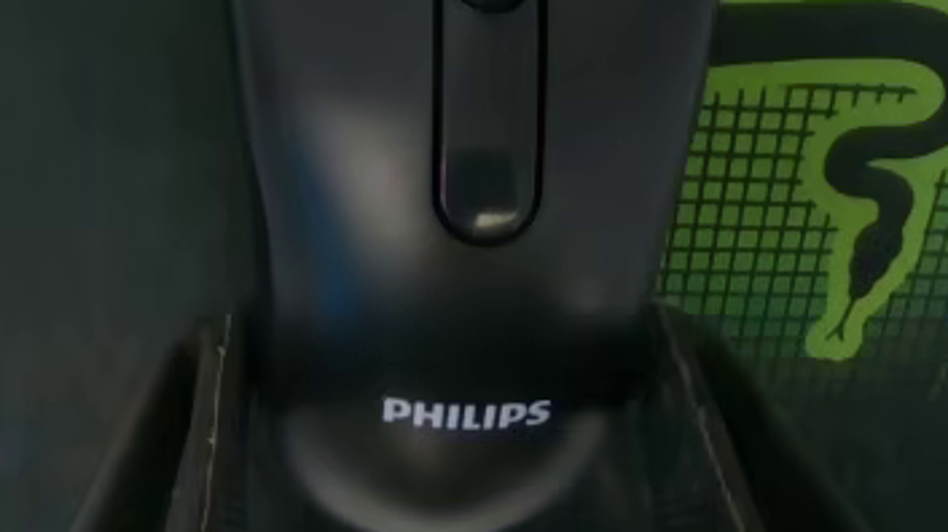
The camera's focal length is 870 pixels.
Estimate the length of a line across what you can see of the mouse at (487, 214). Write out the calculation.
Physical size ≈ 4.8 cm
Endpoints: (256, 214), (670, 214)
Size in pixels = 670 - 256 = 414 px
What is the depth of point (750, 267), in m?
0.139
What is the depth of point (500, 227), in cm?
9.6
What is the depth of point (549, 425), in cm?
10.9
